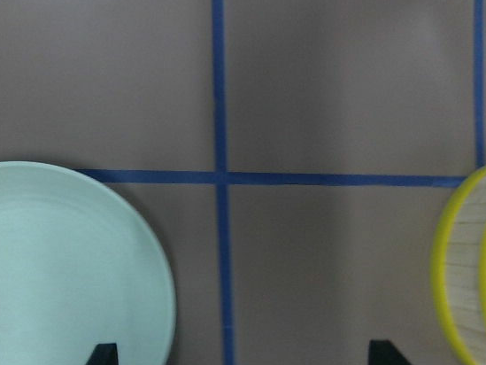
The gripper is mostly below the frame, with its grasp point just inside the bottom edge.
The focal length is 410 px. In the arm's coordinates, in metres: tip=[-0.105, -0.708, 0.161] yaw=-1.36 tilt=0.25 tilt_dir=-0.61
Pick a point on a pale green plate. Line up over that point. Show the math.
Pale green plate: pixel (59, 267)
Going straight down, the gripper lands at: (187, 291)
Offset right in the image ~ -0.093 m
Offset up in the image ~ 0.022 m
Image right, in the arm's axes = (cos(yaw), sin(yaw)) = (cos(-1.36), sin(-1.36)) = (0.209, -0.978)
Image up, in the arm's axes = (-sin(yaw), cos(yaw)) = (0.978, 0.209)
Move = offset right * image right + offset up * image up = -0.093 * (0.209, -0.978) + 0.022 * (0.978, 0.209) = (0.002, 0.096) m
New position = tip + move = (-0.105, -0.708) + (0.002, 0.096) = (-0.103, -0.612) m
Distance to move = sqrt(0.002**2 + 0.096**2) = 0.096 m
Lined up to begin with (within 0.02 m)? 0.096 >= 0.02, so no
